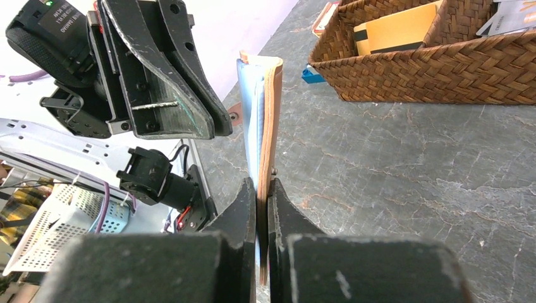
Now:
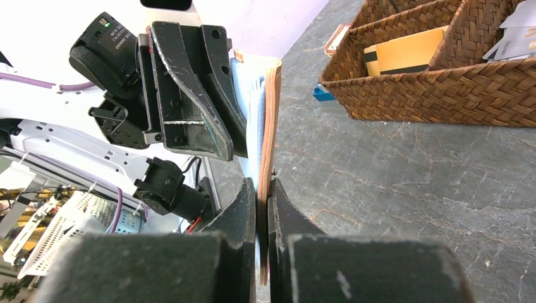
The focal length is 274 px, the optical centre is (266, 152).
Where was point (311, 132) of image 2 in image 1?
[301, 115]
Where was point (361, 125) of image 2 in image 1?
[351, 107]
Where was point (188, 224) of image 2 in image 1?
[178, 213]
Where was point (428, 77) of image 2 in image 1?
[422, 55]
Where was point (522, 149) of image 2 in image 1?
[516, 127]
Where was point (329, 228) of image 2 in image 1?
[322, 213]
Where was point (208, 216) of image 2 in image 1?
[198, 204]
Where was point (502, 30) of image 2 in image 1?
[496, 4]
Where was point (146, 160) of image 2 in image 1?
[128, 150]
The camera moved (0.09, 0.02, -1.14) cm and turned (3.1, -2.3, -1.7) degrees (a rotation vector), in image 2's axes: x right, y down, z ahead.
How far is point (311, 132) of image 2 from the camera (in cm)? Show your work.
In image 1: (301, 115)
Lens distortion: small
Without the rotation = (301, 115) rotated by (-3.1, 2.3, 1.7) degrees = (313, 131)
Parallax in x = 313 - 311 = 2 px, too small to triangulate
Depth by eye ≈ 45.0 cm
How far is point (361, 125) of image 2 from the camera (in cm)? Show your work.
In image 1: (351, 107)
Lens distortion: small
Without the rotation = (351, 107) rotated by (-3.1, 2.3, 1.7) degrees = (364, 124)
Parallax in x = 364 - 361 = 3 px, too small to triangulate
Depth by eye ≈ 37.5 cm
